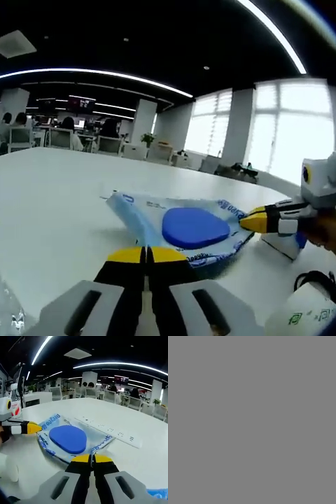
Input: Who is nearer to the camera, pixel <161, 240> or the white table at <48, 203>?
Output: pixel <161, 240>
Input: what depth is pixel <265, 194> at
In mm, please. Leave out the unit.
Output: 844
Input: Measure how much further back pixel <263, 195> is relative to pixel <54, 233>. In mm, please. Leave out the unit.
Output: 636
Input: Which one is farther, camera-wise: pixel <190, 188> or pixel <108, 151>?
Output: pixel <108, 151>
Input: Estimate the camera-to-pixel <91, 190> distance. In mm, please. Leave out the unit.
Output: 274
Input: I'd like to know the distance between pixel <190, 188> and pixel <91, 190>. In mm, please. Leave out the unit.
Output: 332
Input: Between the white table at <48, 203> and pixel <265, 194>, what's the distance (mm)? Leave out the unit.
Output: 1100
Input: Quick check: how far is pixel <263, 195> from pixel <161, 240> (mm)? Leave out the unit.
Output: 856
